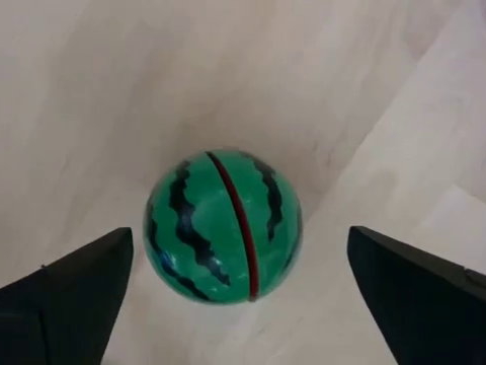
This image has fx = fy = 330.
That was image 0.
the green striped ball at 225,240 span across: 53 mm.
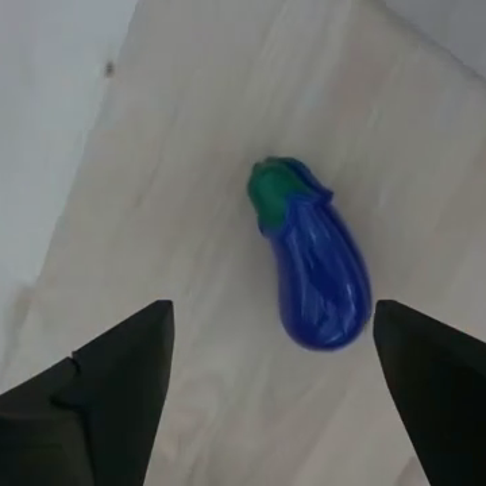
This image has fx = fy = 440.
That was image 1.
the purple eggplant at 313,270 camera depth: 159 mm.
